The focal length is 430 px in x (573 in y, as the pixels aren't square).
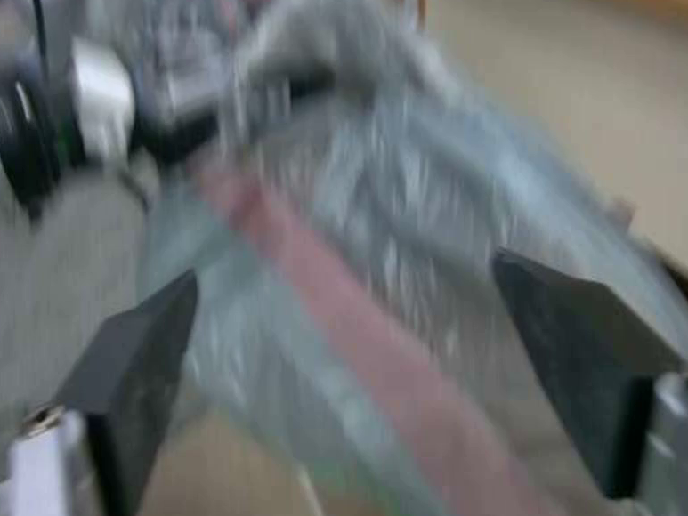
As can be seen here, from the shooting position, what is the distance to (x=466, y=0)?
1.485 feet

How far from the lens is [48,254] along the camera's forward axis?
0.937 metres

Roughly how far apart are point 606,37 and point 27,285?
1.063 metres

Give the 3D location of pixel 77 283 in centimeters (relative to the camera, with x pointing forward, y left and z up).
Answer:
(87.2, 55.6, -4.0)

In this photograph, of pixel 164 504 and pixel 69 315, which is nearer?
pixel 164 504

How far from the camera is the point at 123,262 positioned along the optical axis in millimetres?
884

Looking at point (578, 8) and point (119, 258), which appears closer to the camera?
point (578, 8)

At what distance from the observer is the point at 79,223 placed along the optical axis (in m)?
0.977

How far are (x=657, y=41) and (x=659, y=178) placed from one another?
8.6 centimetres

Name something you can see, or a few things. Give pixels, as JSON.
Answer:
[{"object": "bag", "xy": [384, 210]}]

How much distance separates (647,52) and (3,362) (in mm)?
1025

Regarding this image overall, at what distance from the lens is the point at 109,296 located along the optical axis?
83.3 cm

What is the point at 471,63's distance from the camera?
489mm

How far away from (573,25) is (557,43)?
20mm

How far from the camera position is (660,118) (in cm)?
34.7

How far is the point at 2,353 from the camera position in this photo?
0.802 m

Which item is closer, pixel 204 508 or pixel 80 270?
pixel 204 508

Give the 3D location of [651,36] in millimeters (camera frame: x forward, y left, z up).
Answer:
(327, -224, 121)
